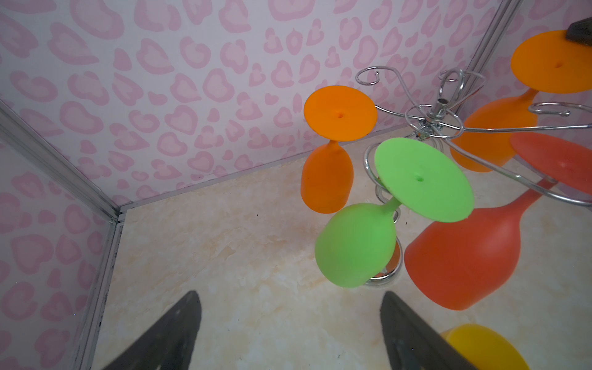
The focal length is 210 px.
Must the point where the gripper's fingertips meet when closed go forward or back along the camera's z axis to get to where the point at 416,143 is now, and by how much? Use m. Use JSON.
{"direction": "forward", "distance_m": 0.081}

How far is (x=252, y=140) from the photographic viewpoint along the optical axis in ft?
2.03

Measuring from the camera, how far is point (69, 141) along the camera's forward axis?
1.552 feet

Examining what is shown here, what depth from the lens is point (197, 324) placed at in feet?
0.30

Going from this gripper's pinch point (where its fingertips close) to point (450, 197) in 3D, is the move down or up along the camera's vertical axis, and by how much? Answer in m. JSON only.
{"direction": "up", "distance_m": 0.043}

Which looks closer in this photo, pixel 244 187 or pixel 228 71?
pixel 228 71

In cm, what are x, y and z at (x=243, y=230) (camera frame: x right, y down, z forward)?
(-11.5, 10.7, 52.7)

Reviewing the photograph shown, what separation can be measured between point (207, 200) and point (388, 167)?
21.27 inches

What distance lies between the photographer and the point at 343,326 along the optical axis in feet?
1.26

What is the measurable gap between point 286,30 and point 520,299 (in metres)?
0.69

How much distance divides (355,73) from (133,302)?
750 mm

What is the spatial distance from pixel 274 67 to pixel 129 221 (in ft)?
1.79

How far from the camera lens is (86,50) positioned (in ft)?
1.25

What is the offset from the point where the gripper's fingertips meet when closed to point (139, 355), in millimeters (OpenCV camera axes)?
(-43, -4, -33)

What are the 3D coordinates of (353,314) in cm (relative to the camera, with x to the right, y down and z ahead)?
(12.5, 23.2, 39.6)

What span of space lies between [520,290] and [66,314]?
3.042ft

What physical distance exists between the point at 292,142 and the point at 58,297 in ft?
2.14

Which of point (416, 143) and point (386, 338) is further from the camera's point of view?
point (416, 143)

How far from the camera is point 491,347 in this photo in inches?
9.40

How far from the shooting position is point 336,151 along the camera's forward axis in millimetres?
271

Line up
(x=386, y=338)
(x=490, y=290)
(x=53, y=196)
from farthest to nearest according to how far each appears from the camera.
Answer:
(x=53, y=196), (x=490, y=290), (x=386, y=338)

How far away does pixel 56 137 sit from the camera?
461 mm

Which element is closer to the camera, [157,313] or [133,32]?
[133,32]

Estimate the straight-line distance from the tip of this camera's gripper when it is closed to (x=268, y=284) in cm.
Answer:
38.0

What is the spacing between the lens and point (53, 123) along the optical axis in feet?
1.45

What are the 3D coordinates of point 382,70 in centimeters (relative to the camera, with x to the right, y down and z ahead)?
(27.3, -30.9, 59.6)

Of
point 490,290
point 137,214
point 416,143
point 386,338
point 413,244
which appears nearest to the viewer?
point 386,338
